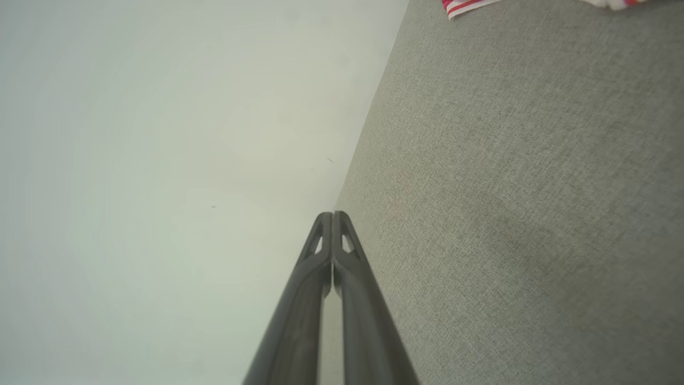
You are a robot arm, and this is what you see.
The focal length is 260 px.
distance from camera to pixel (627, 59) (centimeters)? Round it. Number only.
11
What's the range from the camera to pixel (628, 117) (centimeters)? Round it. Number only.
11
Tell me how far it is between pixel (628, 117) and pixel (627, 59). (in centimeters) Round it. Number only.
3
